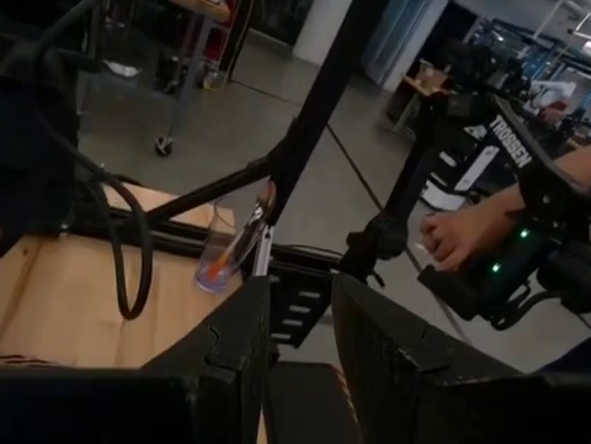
Give the 3D distance separating pixel <532, 333> and pixel <276, 316>.
284.4 centimeters

Is it pixel <554, 121> or pixel <201, 222> that's farther from the camera?
Pixel <554, 121>

How far does pixel <532, 333> lie from the point of view of this shot?
298.1 centimeters

Pixel <5, 331>: less than 70 centimeters from camera?
Yes

Which is farther away in this picture, pixel <169, 306> or pixel <544, 58>?
Pixel <544, 58>

